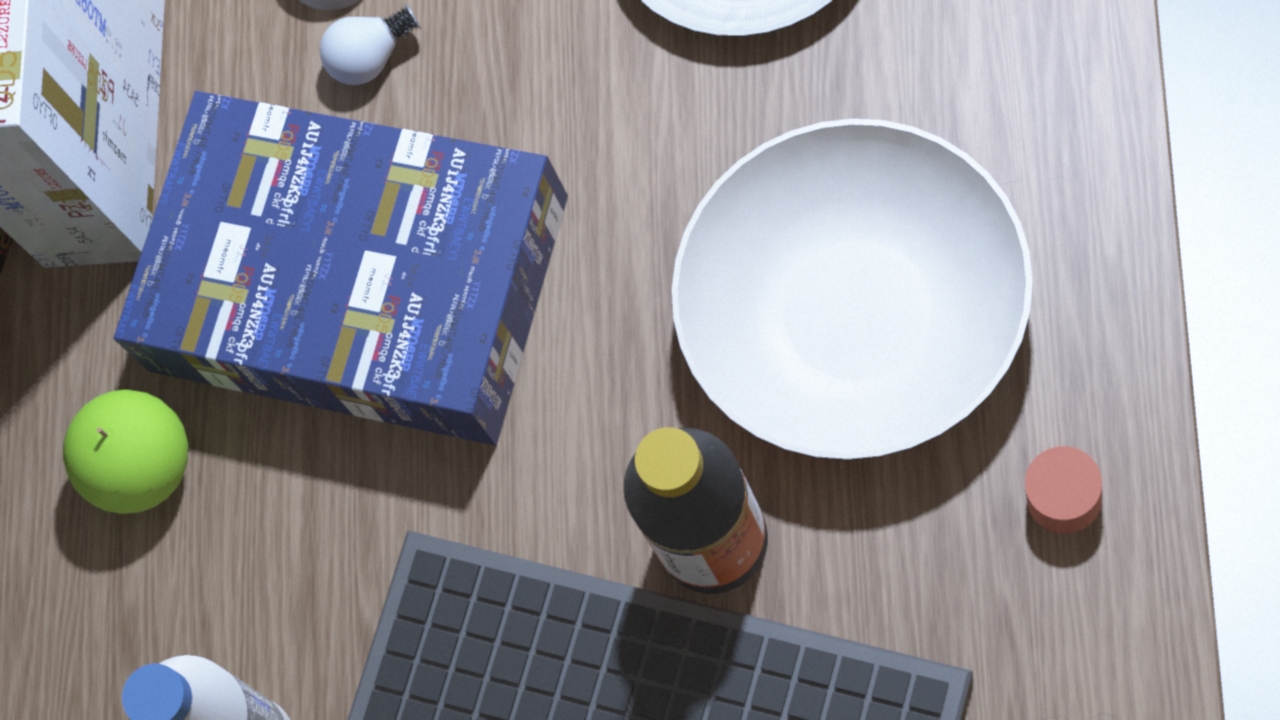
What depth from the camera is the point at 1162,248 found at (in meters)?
1.398

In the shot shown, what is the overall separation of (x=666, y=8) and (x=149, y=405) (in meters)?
0.349

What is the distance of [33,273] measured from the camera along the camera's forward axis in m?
1.503

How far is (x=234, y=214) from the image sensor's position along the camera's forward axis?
4.688ft

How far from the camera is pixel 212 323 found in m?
1.411

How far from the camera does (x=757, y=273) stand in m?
1.422

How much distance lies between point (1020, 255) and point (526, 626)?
12.33 inches

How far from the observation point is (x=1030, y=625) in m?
1.348

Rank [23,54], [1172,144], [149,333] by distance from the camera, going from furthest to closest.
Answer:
[1172,144] > [149,333] > [23,54]

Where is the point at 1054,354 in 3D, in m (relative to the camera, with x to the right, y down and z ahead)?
(0.213, -0.003, 1.390)

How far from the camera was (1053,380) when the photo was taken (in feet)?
4.545

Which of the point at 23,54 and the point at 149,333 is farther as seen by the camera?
the point at 149,333

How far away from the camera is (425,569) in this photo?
1392 mm

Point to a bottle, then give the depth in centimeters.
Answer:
(695, 509), 126.8 centimeters

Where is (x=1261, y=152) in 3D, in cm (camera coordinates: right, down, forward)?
(46.9, -15.6, 203.9)

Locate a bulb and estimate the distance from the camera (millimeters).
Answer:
[363,45], 1475 millimeters

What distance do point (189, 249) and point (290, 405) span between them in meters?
0.100

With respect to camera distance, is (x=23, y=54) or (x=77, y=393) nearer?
(x=23, y=54)

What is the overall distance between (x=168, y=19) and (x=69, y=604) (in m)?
0.341
